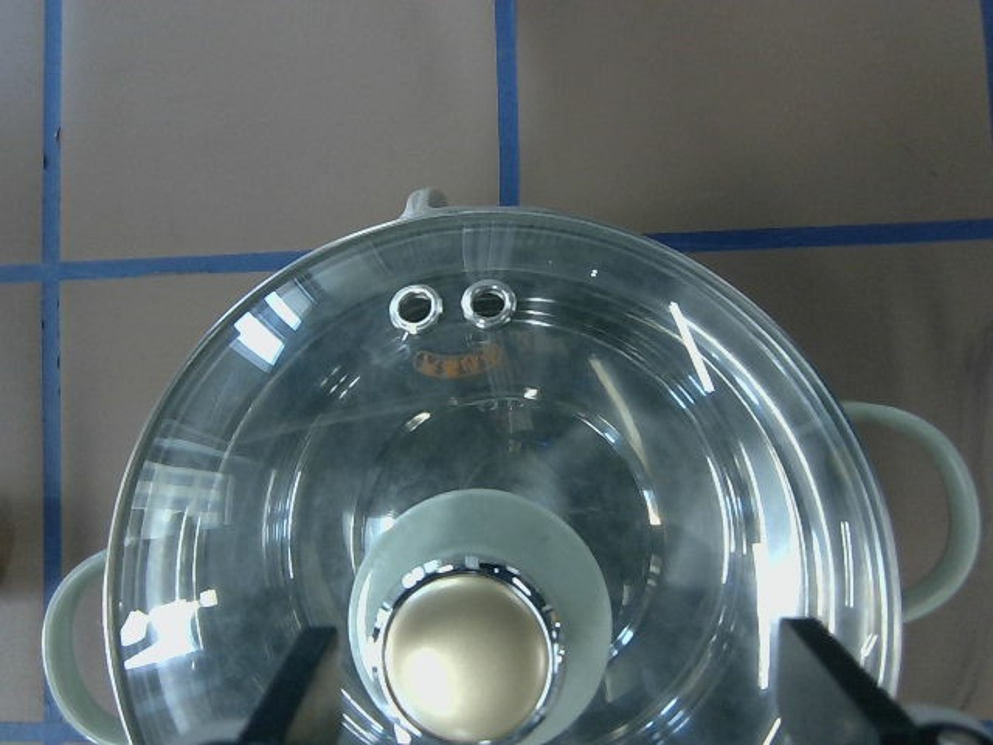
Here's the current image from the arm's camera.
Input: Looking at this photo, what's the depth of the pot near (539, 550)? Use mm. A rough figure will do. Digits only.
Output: 177
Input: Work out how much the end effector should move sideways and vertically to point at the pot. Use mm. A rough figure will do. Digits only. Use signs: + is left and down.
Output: (+2, -13)
